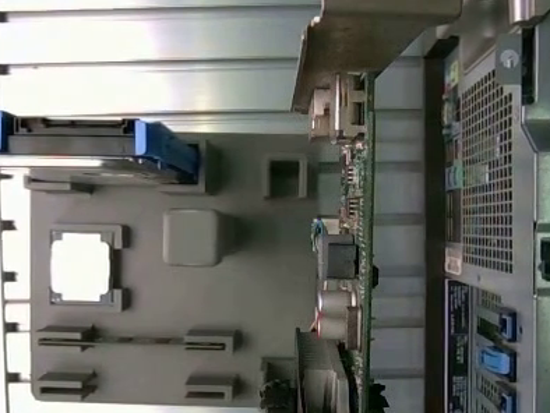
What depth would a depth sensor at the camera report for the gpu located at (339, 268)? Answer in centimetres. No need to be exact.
roughly 14 centimetres
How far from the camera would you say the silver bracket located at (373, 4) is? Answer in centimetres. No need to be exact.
roughly 10 centimetres
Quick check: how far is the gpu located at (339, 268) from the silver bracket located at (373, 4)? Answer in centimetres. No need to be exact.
roughly 6 centimetres
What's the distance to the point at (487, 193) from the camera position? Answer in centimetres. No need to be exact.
roughly 31 centimetres
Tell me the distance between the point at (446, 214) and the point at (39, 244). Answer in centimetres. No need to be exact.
roughly 30 centimetres
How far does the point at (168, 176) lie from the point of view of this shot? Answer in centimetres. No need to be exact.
roughly 33 centimetres
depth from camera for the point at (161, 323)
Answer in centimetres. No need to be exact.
roughly 41 centimetres
